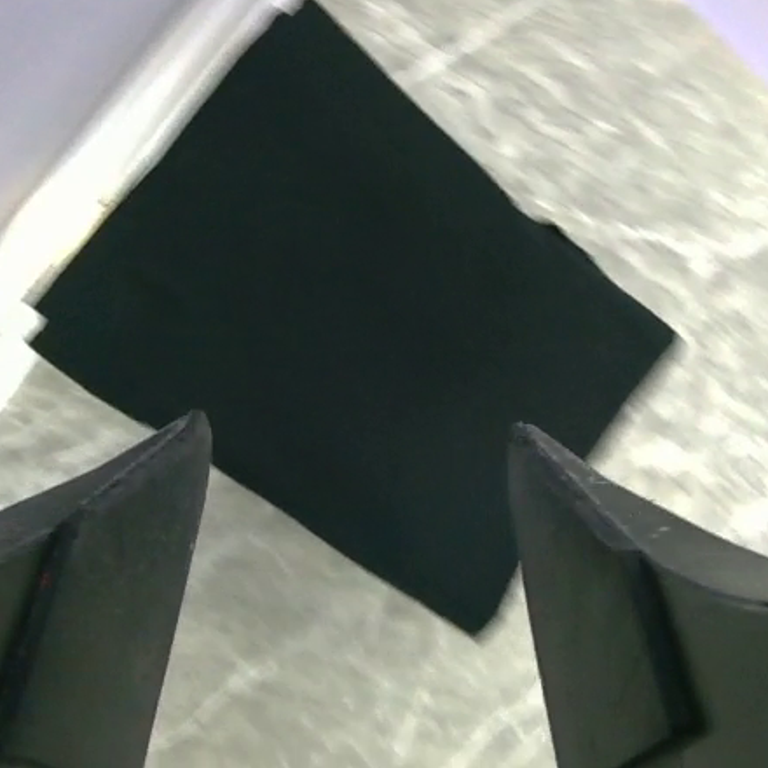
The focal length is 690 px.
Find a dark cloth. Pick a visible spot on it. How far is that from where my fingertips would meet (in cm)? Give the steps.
Where the fingertips would meet: pixel (357, 436), depth ≈ 14.9 cm
Dark cloth: pixel (320, 280), depth ≈ 38.7 cm
Forward = object depth - fingertip depth = 38.7 - 14.9 = 23.8 cm
Right of the fingertips ≈ -3.1 cm
Down from the fingertips ≈ -6.0 cm
Distance = √(forward² + right² + down²) = √(23.8² + (-3.1)² + (-6.0)²) = 24.7 cm
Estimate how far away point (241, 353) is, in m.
0.372
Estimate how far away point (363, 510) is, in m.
0.393
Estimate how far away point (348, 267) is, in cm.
39.2
